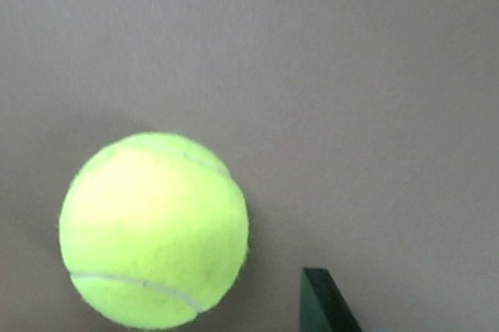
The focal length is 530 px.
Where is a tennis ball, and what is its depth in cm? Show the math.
Location: (152, 222)
Edges: (102, 149), (203, 312)
Size in pixels = sqrt((203 - 102)**2 + (312 - 149)**2) = 192 px
True size ~ 7.0 cm
Depth = focal length * true size / size in pixels = 530 * 7.0 / 192 = 19.3 cm
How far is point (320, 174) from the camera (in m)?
0.23
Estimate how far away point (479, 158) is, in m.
0.22
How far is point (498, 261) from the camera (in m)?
0.22
